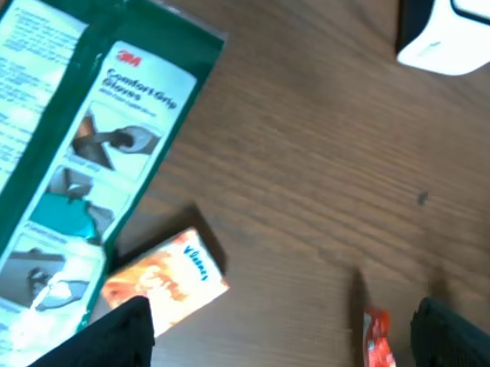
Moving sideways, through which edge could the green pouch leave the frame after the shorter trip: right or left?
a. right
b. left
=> b.
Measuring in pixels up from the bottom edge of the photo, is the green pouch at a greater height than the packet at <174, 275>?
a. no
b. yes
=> b.
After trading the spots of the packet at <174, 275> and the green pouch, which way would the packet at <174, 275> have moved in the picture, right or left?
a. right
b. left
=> b.
